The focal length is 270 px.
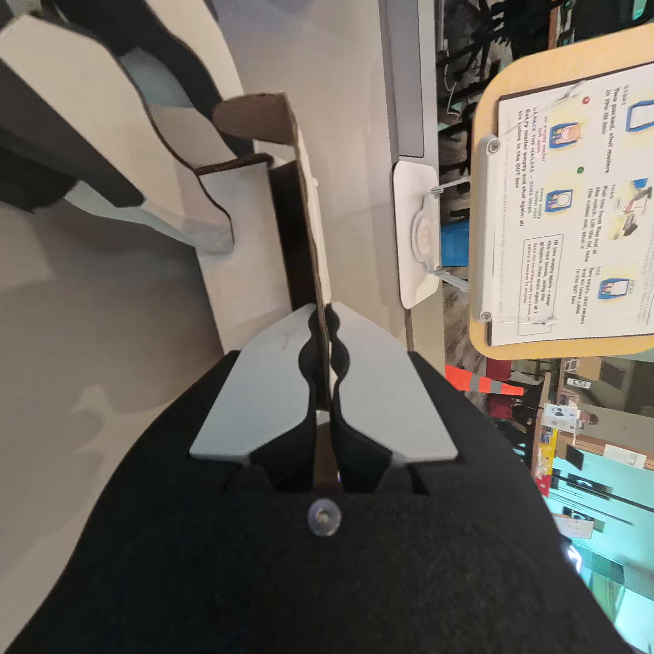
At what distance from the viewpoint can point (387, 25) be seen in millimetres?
349

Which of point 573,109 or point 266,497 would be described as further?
point 573,109

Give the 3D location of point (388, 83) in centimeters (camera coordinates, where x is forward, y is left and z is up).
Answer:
(36.5, -8.2, 32.3)

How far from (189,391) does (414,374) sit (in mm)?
67

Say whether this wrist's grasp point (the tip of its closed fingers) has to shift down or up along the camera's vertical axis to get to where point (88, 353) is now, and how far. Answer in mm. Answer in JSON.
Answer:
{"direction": "down", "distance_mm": 26}

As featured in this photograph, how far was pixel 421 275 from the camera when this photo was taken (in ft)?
1.626

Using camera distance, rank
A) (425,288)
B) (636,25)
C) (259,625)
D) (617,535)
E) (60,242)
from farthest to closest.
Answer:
(617,535) → (636,25) → (425,288) → (60,242) → (259,625)

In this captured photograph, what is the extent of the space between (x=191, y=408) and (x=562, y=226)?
16.32 inches

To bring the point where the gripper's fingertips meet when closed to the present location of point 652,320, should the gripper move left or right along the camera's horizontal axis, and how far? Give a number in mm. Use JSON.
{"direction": "right", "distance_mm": 401}

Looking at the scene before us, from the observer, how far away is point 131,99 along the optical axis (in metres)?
0.084

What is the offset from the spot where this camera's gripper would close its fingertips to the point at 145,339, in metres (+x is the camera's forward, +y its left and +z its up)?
(0.042, 0.122, -0.018)

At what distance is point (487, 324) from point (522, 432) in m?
5.234

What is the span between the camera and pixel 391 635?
37 millimetres

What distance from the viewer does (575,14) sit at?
60.96 inches

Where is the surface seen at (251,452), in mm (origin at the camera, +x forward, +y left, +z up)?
(63, 17, -29)

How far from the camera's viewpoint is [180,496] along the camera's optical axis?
0.182 ft

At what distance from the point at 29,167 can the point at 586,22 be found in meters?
2.739

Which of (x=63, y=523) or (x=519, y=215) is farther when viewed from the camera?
(x=519, y=215)

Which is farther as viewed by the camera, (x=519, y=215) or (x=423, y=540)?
(x=519, y=215)

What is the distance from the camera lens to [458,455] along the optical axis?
63mm

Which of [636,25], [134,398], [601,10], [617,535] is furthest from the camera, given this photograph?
[617,535]

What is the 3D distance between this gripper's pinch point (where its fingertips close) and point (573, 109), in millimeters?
357

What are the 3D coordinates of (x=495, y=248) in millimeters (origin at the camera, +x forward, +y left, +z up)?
(335, -206, 95)

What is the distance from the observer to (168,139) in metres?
0.184

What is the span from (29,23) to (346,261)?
0.290 meters

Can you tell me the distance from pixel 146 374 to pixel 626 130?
0.495 meters

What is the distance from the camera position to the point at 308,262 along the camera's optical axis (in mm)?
137
